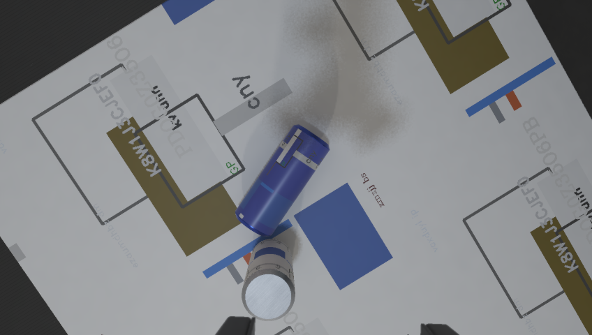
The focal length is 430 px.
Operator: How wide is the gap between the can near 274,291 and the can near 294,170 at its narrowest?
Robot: Around 1cm
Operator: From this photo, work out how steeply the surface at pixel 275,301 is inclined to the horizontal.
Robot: Around 0°
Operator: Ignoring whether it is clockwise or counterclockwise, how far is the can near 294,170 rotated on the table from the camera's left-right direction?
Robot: Around 56°
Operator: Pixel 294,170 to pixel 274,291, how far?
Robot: Around 14cm
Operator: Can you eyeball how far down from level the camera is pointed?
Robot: Around 86°
